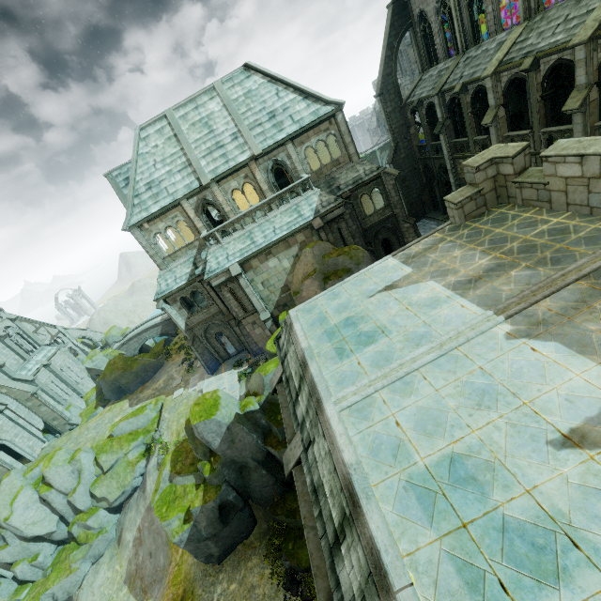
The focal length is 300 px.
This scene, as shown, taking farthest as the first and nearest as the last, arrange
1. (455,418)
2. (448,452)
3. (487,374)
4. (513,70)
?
(513,70) > (487,374) > (455,418) > (448,452)

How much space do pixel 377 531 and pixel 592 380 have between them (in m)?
4.19

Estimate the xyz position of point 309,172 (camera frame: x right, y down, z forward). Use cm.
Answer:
(71, -1026, 2406)

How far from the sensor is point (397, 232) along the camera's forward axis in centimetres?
2664

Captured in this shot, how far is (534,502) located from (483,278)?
17.9 feet

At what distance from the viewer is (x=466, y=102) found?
23.2 meters

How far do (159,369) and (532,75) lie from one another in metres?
40.6

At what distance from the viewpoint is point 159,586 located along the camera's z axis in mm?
20703

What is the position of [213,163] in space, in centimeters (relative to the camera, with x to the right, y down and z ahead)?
(-661, -1040, 2288)

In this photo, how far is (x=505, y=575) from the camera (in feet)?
11.9

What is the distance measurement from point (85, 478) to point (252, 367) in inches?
643

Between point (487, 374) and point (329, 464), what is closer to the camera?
point (487, 374)

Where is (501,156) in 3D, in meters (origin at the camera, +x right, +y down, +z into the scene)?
(6.48, -4.64, 9.67)

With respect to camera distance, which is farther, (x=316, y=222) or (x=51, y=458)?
(x=51, y=458)

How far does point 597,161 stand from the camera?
7.26 meters

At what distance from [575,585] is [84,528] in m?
34.3

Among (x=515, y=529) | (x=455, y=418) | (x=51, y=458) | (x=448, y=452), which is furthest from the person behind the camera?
(x=51, y=458)

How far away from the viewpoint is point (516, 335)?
618 centimetres

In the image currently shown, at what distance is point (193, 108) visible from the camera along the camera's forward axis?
78.0 feet

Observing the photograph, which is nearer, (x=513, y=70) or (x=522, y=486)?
(x=522, y=486)

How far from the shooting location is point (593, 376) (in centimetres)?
491

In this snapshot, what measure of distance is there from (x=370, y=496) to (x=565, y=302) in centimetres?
556

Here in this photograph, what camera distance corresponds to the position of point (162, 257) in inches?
960
